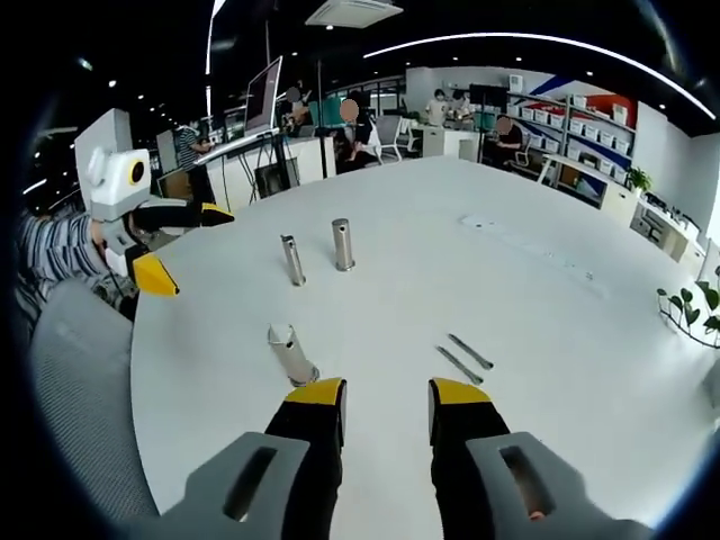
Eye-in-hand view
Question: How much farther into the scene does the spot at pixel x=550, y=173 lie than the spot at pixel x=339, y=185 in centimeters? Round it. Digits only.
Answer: 270

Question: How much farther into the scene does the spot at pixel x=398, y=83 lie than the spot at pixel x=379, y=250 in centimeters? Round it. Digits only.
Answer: 407

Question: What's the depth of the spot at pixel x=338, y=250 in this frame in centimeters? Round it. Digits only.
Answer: 28

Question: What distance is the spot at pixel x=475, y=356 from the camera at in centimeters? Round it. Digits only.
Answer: 19

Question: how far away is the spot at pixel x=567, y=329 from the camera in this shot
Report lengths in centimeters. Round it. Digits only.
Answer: 20

